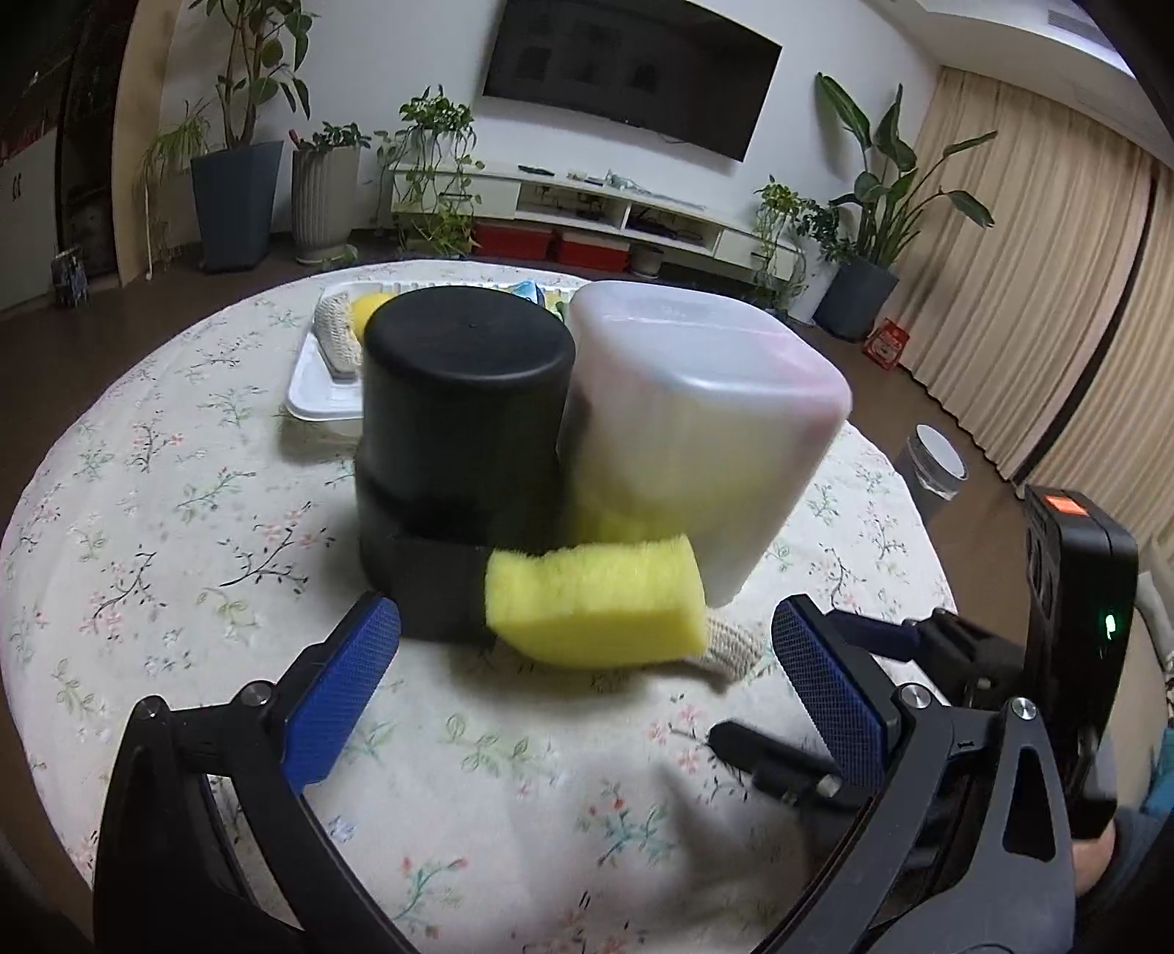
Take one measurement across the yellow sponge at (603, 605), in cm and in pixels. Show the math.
Real size ≈ 6.9 cm
Opposite edges: (485, 615), (704, 597)
Size in pixels = √((704 − 485)² + (615 − 597)²) = 220 px
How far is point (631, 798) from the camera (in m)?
0.138
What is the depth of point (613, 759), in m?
0.149
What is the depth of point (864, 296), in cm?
214.7
